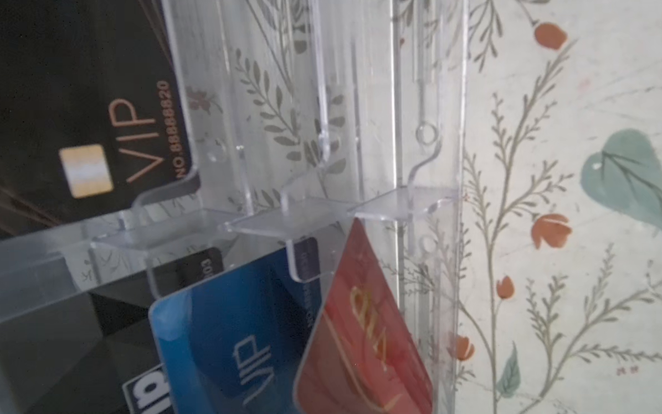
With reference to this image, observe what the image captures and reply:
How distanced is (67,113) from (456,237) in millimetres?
111

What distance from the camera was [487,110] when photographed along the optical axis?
0.112 meters

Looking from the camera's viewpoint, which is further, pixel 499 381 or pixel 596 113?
pixel 499 381

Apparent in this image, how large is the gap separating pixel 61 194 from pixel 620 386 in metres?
0.165

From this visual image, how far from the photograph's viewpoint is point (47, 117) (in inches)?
3.56

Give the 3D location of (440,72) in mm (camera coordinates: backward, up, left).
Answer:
(-117, 39, -35)

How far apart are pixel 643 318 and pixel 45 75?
6.48 inches

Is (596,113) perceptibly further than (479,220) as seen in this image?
No

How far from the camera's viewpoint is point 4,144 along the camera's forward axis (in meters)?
0.087

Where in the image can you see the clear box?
(368, 70)

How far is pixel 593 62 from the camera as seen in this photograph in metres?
0.093

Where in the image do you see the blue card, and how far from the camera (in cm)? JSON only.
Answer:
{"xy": [241, 387], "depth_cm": 11.0}

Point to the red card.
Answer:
[368,358]

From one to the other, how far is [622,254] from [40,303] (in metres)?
0.151

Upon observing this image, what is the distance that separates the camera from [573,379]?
11.6 cm

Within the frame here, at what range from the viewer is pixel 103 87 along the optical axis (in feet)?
0.312

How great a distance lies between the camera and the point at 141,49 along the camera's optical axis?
0.321 feet

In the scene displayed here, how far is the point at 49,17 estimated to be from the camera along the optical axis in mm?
88

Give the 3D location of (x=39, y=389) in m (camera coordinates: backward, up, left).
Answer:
(-0.093, -0.040, 0.066)

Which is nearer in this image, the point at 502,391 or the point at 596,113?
the point at 596,113
